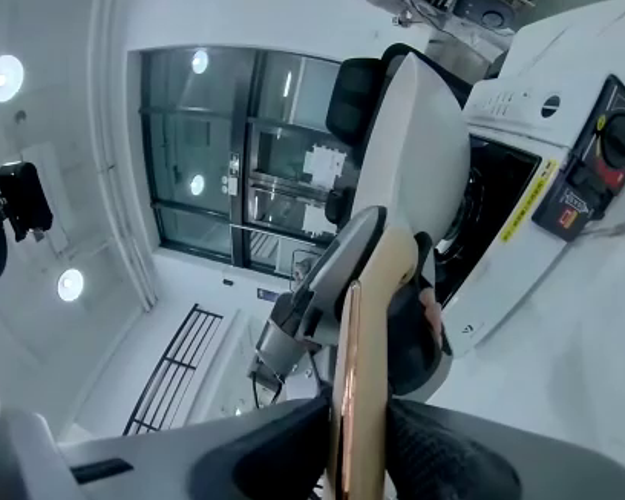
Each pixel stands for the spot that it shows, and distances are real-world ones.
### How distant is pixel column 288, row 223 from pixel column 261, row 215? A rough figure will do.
0.5 m

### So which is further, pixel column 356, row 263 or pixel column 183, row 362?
Pixel column 183, row 362

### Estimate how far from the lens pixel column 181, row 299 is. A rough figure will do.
4.9 m

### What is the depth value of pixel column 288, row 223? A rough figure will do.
3.7 m

